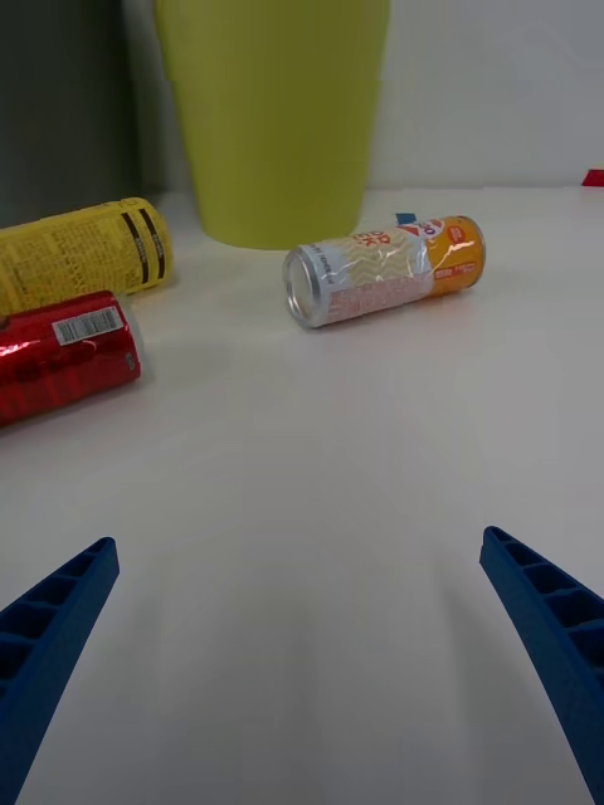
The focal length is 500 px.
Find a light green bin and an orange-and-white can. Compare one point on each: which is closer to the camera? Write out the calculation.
Light green bin: pixel (276, 115), depth ≈ 36.0 cm
Orange-and-white can: pixel (381, 271), depth ≈ 31.2 cm
Compare the depths: 31.2 < 36.0
Answer: orange-and-white can
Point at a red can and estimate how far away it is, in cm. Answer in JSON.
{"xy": [64, 359], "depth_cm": 24.7}
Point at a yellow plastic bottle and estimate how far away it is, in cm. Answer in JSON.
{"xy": [84, 253], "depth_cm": 32.1}
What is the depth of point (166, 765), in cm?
14.5
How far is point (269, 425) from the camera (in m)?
0.258
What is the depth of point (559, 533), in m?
0.204
